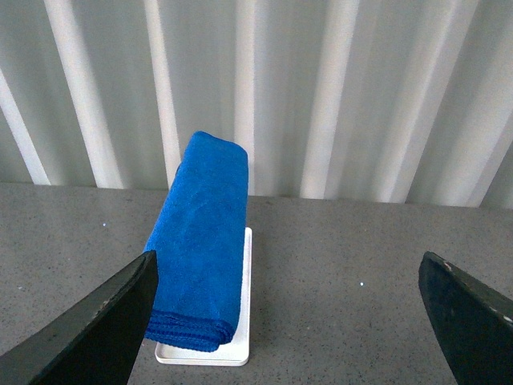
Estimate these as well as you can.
For the white tray seen at (x=234, y=353), give the up-or-down offset from the gripper's boresight in the wrist image. Reply in plain English. -> Offset is 27.6 cm down.
how far is the white tray seen at (x=234, y=353) in front of gripper along the direction its pointing
Reply in plain English. -> Around 15.5 cm to go.
Tell me if the white tray seen at (x=234, y=353) is further right than the fingers. -> No.
